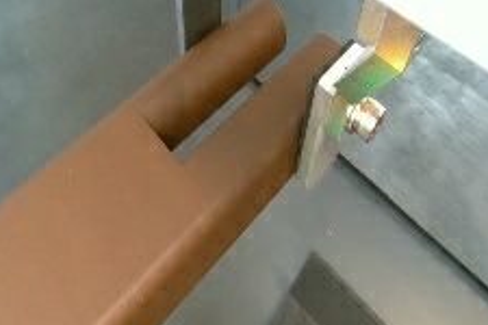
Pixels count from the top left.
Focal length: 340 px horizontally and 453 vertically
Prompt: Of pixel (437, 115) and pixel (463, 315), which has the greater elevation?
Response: pixel (437, 115)

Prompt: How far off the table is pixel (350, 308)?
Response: about 3.0 centimetres

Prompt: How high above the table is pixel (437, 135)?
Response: about 5.9 centimetres

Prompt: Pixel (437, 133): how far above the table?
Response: about 6.0 centimetres

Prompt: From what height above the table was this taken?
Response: about 32.4 centimetres

